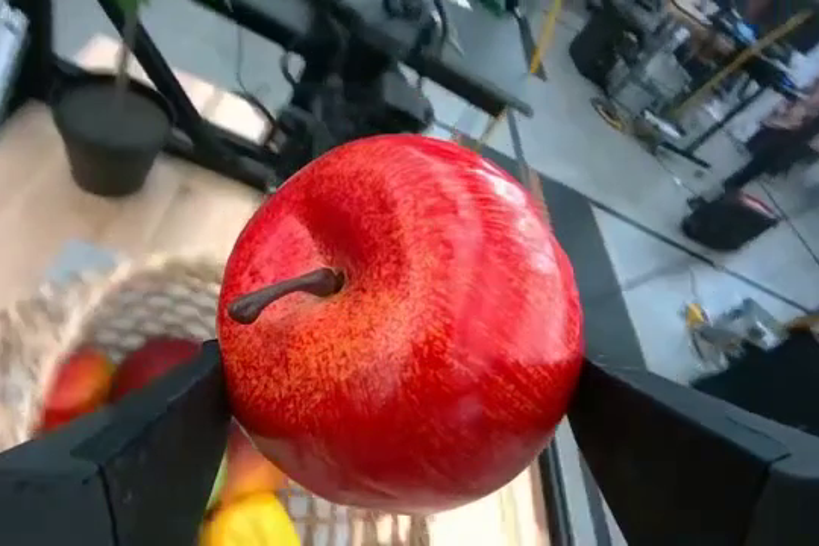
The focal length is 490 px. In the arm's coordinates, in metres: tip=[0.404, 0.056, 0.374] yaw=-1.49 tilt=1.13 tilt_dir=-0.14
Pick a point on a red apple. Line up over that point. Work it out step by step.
Red apple: pixel (402, 370)
Going straight down, the gripper lands at: (405, 360)
Gap right in the image ≈ -0.013 m
Gap up in the image ≈ -0.016 m
Image right, in the arm's axes = (cos(yaw), sin(yaw)) = (cos(-1.49), sin(-1.49)) = (0.081, -0.997)
Image up, in the arm's axes = (-sin(yaw), cos(yaw)) = (0.997, 0.081)
Move = gap right × image right + gap up × image up = -0.013 × (0.081, -0.997) + (-0.016) × (0.997, 0.081) = (-0.017, 0.012) m
Target = tip + move = (0.404, 0.056) + (-0.017, 0.012) = (0.387, 0.068) m
Distance to move = √((-0.017)² + 0.012²) = 0.021 m
Lined up before moving (within 0.02 m)? 0.021 ≥ 0.02, so no
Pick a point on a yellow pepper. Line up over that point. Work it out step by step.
Yellow pepper: pixel (251, 522)
Going straight down, the gripper lands at: (405, 360)
Gap right in the image ≈ 0.043 m, ignoring height (the point only appears left of the landing spot because of the viewpoint)
Gap up in the image ≈ 0.045 m, ignoring height (the point only appears below the landing spot because of the viewpoint)
Image right, in the arm's axes = (cos(yaw), sin(yaw)) = (cos(-1.49), sin(-1.49)) = (0.081, -0.997)
Image up, in the arm's axes = (-sin(yaw), cos(yaw)) = (0.997, 0.081)
Move = gap right × image right + gap up × image up = 0.043 × (0.081, -0.997) + 0.045 × (0.997, 0.081) = (0.048, -0.039) m
Target = tip + move = (0.404, 0.056) + (0.048, -0.039) = (0.452, 0.017) m
Distance to move = √(0.048² + (-0.039)²) = 0.062 m
Lined up before moving (within 0.02 m)? 0.062 ≥ 0.02, so no
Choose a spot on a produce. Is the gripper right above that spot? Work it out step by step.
Produce: pixel (76, 396)
Going straight down, the gripper lands at: (405, 360)
Gap right in the image ≈ -0.101 m
Gap up in the image ≈ 0.120 m, ignoring height (the point only appears below the landing spot because of the viewpoint)
Image right, in the arm's axes = (cos(yaw), sin(yaw)) = (cos(-1.49), sin(-1.49)) = (0.081, -0.997)
Image up, in the arm's axes = (-sin(yaw), cos(yaw)) = (0.997, 0.081)
Move = gap right × image right + gap up × image up = -0.101 × (0.081, -0.997) + 0.120 × (0.997, 0.081) = (0.111, 0.110) m
Target = tip + move = (0.404, 0.056) + (0.111, 0.110) = (0.515, 0.166) m
Distance to move = √(0.111² + 0.110²) = 0.156 m
Lined up (within 0.02 m)? 0.156 ≥ 0.02, so no
